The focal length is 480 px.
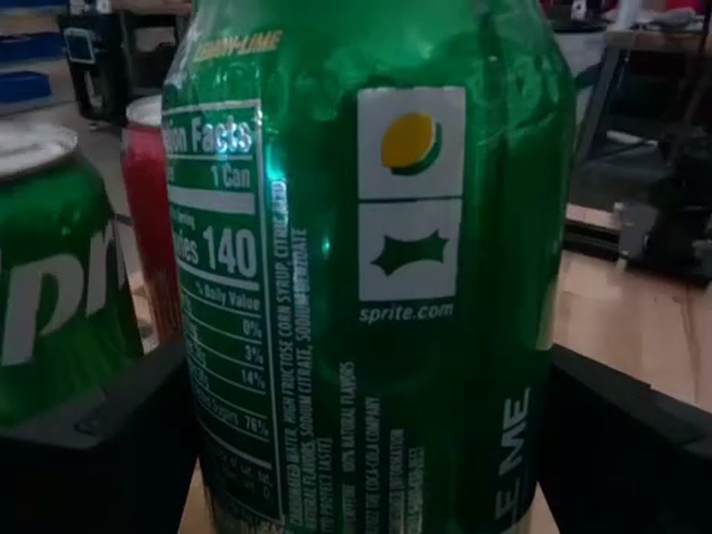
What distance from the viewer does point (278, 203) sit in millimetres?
60

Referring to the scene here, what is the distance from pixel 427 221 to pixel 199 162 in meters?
0.032

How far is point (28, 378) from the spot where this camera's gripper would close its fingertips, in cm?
11.7

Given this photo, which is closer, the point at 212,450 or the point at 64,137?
the point at 212,450

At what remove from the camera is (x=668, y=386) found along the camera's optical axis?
19.50 inches

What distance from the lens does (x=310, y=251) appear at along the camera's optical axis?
6.1 centimetres

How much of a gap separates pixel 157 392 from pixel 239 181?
3.4 centimetres

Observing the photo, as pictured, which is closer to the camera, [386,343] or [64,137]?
[386,343]

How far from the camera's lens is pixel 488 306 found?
0.068m

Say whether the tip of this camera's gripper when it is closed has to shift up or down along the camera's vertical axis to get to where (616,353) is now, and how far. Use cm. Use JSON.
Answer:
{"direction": "down", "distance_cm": 7.4}

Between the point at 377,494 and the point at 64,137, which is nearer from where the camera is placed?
the point at 377,494

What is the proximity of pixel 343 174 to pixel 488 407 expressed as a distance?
4.1 cm

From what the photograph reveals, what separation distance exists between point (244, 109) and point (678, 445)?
6.9 cm

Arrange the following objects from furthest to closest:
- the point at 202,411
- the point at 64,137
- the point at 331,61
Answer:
1. the point at 64,137
2. the point at 202,411
3. the point at 331,61

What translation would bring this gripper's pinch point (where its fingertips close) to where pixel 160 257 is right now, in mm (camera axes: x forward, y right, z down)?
(82, -83, -24)

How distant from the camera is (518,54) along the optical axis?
0.063 metres

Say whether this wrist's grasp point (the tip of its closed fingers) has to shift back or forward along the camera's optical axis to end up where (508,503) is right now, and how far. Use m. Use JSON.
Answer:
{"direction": "back", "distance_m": 0.029}

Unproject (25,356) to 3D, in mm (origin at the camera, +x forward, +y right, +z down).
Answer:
(144, -104, 28)

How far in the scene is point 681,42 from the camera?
2.457 metres

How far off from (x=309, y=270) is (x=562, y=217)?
4.0 centimetres

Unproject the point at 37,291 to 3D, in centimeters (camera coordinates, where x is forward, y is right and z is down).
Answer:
(13.7, -9.5, 0.7)

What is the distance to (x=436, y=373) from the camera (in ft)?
0.222

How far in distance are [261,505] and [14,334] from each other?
0.112 m

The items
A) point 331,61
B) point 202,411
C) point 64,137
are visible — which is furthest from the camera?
point 64,137

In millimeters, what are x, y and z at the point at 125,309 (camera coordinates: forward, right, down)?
(173, -86, 16)

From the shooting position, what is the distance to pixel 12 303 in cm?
13.4

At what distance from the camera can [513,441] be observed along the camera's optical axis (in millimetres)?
78
